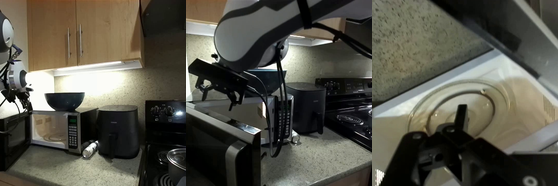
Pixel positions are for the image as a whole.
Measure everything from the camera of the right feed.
The estimated depth of the spot at (x=548, y=157) from the camera is 9.1 centimeters.
The spot at (x=437, y=148) appears at a camera distance of 11.3 centimeters.
The photo places the spot at (x=386, y=142) at a depth of 41.4 centimeters.
In this image, the depth of the spot at (x=489, y=166) is roughly 7.9 centimeters.
The depth of the spot at (x=500, y=144) is 56.8 centimeters.
The actual distance between the spot at (x=548, y=157) and the spot at (x=463, y=71) is close to 33.3 centimeters.
